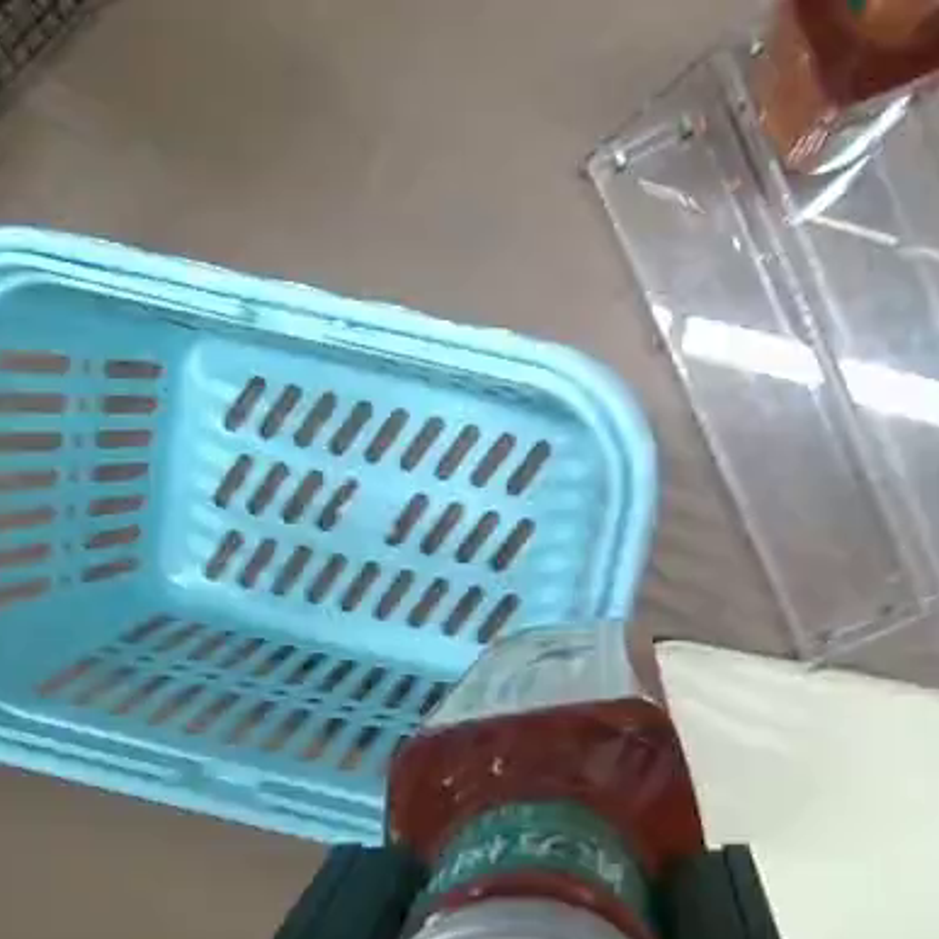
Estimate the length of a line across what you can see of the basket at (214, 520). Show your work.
Real size: about 23.2 cm
Edges: (187, 807), (304, 286)
Size in the image = sqrt((304 - 187)^2 + (807 - 286)^2) = 534 px
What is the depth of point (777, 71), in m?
0.372
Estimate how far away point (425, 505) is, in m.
0.566
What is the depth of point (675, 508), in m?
0.557
